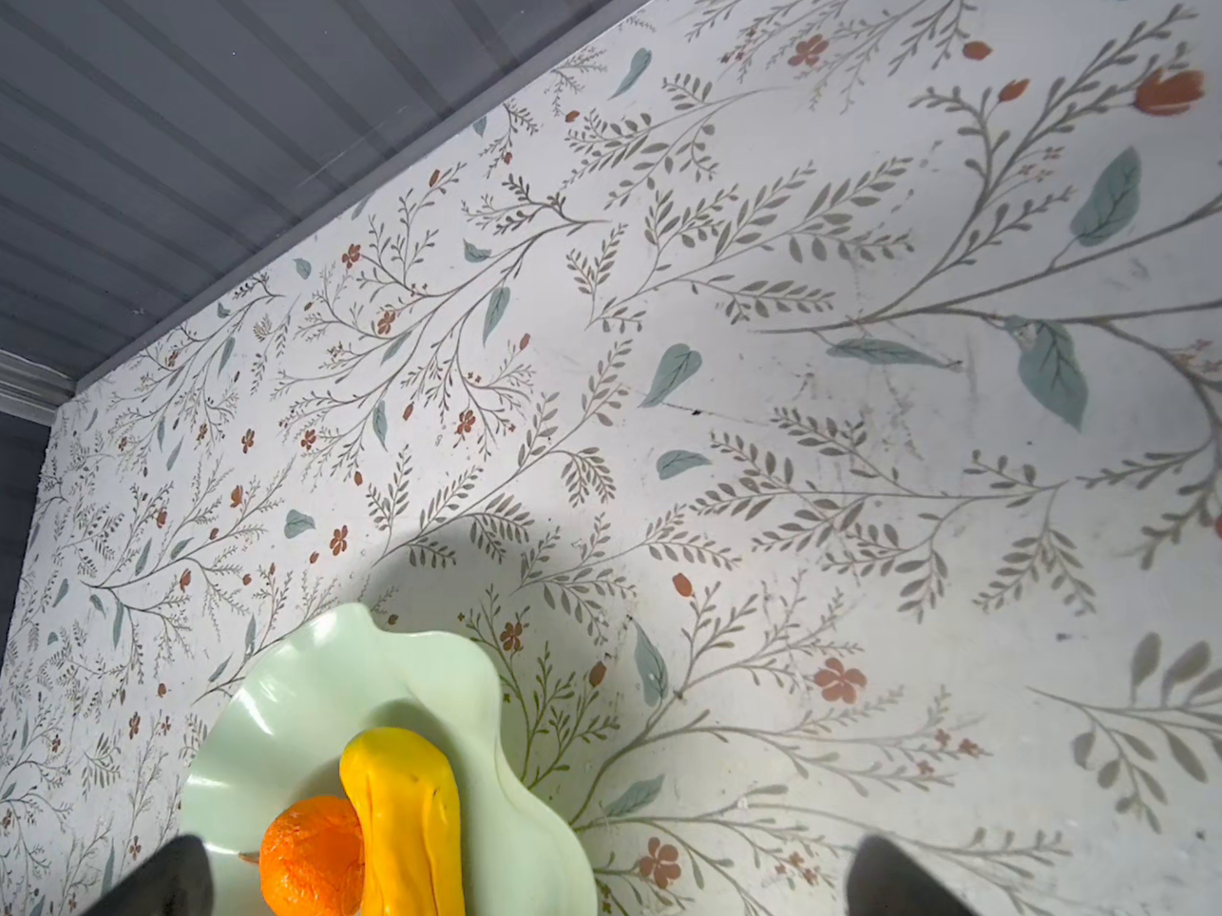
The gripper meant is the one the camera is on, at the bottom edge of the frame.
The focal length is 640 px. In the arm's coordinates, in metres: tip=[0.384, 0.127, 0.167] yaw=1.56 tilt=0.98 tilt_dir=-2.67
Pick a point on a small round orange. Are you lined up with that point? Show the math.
Small round orange: pixel (314, 837)
Spot straight below the gripper: (788, 810)
Error right in the image ≈ -0.190 m
Error up in the image ≈ -0.013 m
Image right, in the arm's axes = (cos(yaw), sin(yaw)) = (cos(1.56), sin(1.56)) = (0.011, 1.000)
Image up, in the arm's axes = (-sin(yaw), cos(yaw)) = (-1.000, 0.011)
Move = error right × image right + error up × image up = -0.190 × (0.011, 1.000) + (-0.013) × (-1.000, 0.011) = (0.011, -0.190) m
Goal = tip + move = (0.384, 0.127) + (0.011, -0.190) = (0.395, -0.063) m
Distance to move = √(0.011² + (-0.190)²) = 0.190 m
Lined up (within 0.02 m)? 0.190 ≥ 0.02, so no
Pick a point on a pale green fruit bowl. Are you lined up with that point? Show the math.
Pale green fruit bowl: pixel (346, 678)
Spot straight below the gripper: (788, 810)
Error right in the image ≈ -0.174 m
Error up in the image ≈ 0.048 m
Image right, in the arm's axes = (cos(yaw), sin(yaw)) = (cos(1.56), sin(1.56)) = (0.011, 1.000)
Image up, in the arm's axes = (-sin(yaw), cos(yaw)) = (-1.000, 0.011)
Move = error right × image right + error up × image up = -0.174 × (0.011, 1.000) + 0.048 × (-1.000, 0.011) = (-0.050, -0.173) m
Goal = tip + move = (0.384, 0.127) + (-0.050, -0.173) = (0.334, -0.046) m
Distance to move = √((-0.050)² + (-0.173)²) = 0.180 m
Lined up (within 0.02 m)? 0.180 ≥ 0.02, so no
